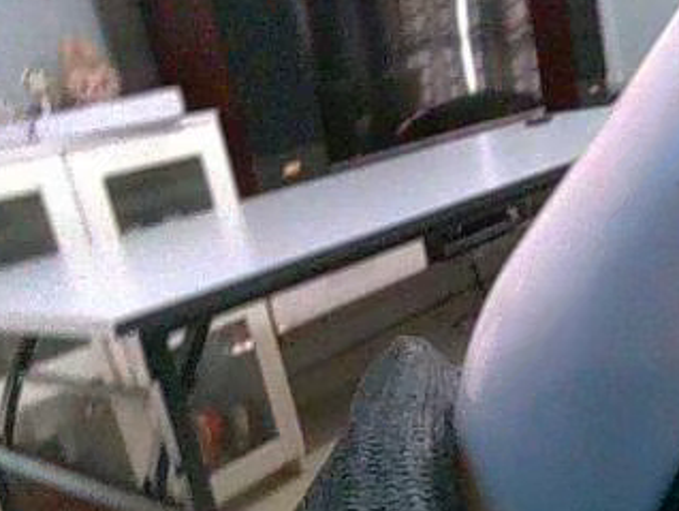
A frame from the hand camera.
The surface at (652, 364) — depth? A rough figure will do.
6 cm

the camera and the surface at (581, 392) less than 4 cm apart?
no

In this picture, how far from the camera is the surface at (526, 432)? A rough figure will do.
7 cm

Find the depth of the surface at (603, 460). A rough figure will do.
7 cm

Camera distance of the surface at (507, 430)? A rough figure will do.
7 cm

